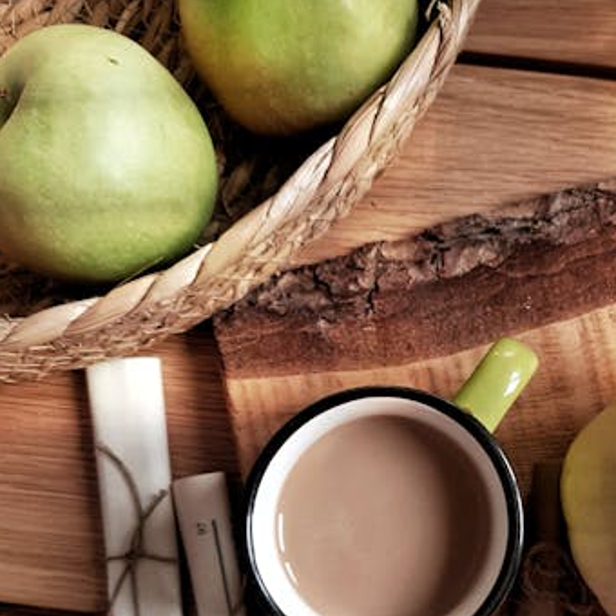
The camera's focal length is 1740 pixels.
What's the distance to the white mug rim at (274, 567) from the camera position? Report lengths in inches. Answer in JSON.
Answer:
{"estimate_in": 21.8}
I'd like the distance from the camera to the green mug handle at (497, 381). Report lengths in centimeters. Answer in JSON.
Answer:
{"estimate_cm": 54.8}
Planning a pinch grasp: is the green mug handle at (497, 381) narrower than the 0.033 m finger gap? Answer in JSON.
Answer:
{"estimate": true}
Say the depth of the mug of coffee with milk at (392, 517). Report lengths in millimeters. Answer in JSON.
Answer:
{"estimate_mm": 568}
